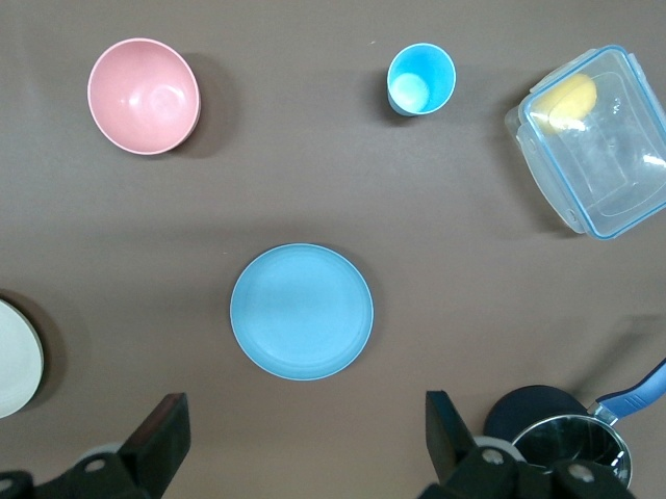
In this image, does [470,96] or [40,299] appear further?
[40,299]

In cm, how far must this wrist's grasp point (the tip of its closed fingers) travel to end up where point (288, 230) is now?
41.3

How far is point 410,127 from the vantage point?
1.755 ft

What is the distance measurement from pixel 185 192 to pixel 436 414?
507 millimetres

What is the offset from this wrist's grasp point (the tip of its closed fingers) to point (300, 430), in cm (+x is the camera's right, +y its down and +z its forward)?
(-4.4, 21.7, 45.3)

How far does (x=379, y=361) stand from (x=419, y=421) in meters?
0.12

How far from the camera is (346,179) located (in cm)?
54.9

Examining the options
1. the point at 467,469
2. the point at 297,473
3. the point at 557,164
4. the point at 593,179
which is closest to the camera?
the point at 467,469

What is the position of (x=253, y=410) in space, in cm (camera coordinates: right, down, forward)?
(-12.6, 24.3, 61.3)

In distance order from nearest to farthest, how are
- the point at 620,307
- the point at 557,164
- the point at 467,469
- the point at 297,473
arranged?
the point at 467,469 < the point at 557,164 < the point at 620,307 < the point at 297,473

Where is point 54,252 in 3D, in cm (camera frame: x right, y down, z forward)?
(-40.5, 0.1, 57.5)

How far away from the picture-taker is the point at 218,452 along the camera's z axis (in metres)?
0.63

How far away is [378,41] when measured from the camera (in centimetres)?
51.7

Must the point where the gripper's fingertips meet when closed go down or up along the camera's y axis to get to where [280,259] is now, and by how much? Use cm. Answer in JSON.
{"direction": "up", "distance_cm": 4.8}

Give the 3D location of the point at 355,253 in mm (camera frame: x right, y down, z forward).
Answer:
(28, 3, 567)

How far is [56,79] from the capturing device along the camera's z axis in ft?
1.75

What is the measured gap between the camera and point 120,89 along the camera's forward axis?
1.690 feet

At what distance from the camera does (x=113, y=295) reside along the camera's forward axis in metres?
0.58

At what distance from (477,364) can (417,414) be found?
0.12 m

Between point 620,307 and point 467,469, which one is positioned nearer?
point 467,469

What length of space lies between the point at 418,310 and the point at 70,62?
0.58 m

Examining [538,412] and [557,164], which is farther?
[538,412]

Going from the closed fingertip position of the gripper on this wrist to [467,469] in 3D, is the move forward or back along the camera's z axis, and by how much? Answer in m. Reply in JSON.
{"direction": "back", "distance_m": 0.064}

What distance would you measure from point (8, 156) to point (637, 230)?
87.6cm

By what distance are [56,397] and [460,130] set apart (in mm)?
715

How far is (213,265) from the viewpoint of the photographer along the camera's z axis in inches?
22.63

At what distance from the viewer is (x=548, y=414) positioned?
52.0 cm
